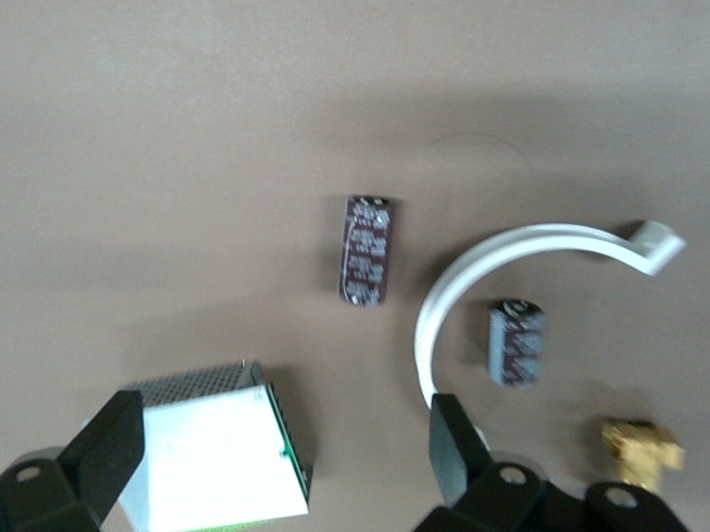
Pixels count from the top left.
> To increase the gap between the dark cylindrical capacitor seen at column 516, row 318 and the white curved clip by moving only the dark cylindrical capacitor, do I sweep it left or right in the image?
Left.
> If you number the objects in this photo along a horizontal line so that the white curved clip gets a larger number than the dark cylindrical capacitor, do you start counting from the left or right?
Left.
